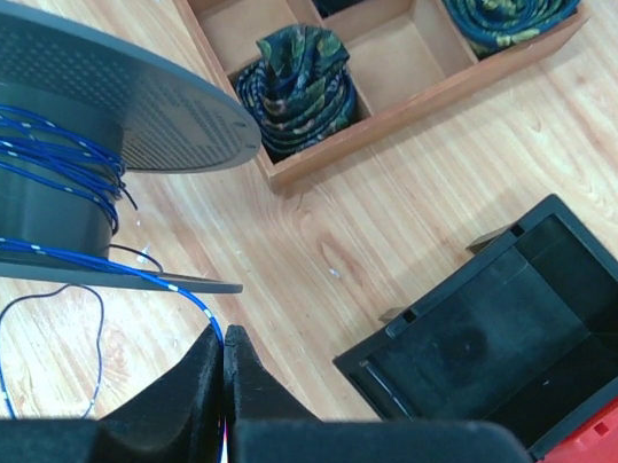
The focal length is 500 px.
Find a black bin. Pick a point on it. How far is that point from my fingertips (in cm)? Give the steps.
Where the fingertips would meet: pixel (226, 337), depth ≈ 14.9 cm
Black bin: pixel (532, 337), depth ≈ 37.9 cm
Ahead = object depth - fingertip depth = 37.9 - 14.9 = 23.0 cm
Right of the fingertips ≈ 22.7 cm
Down from the fingertips ≈ 3.1 cm
Total distance = √(ahead² + right² + down²) = √(23.0² + 22.7² + 3.1²) = 32.5 cm
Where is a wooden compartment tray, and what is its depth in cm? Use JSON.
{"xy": [414, 68], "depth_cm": 40.8}
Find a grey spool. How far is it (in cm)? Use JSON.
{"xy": [49, 68], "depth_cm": 14.6}
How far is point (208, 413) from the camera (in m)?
0.083
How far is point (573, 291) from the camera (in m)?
0.359
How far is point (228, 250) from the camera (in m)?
0.411
